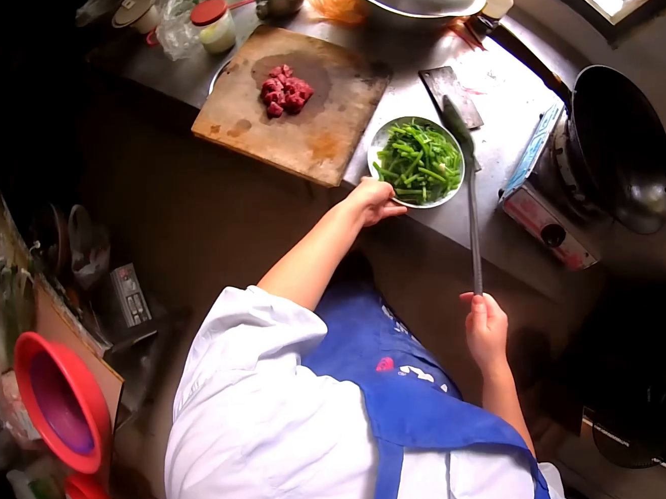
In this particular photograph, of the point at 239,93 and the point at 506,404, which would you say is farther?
the point at 239,93

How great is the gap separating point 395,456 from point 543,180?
56.3 centimetres

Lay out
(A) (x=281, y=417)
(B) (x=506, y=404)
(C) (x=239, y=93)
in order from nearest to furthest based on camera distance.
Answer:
(A) (x=281, y=417) < (B) (x=506, y=404) < (C) (x=239, y=93)

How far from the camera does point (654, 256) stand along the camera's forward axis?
1.176 meters

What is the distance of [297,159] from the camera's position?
0.575 meters

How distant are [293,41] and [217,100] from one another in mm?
213

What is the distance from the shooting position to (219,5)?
460 mm

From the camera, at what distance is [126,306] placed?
3.473 feet

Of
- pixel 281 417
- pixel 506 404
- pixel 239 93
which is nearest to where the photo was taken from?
pixel 281 417

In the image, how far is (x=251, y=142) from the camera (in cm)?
57.6

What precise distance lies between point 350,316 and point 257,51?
1.976 ft

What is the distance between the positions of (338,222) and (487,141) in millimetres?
415

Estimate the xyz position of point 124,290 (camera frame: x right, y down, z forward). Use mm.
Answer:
(-900, 168, 1083)

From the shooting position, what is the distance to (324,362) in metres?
0.432

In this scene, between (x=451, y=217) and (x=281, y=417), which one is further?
(x=451, y=217)

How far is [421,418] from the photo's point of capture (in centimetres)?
23.0

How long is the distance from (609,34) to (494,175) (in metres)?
0.632

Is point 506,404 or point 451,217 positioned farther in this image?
point 451,217

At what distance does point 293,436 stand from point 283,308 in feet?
0.556

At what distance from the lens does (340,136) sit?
577mm

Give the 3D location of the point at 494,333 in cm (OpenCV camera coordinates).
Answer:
(23.3, 12.5, 39.6)

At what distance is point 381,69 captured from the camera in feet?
1.908

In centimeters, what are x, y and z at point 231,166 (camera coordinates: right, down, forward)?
(-63.2, -49.4, 176.8)
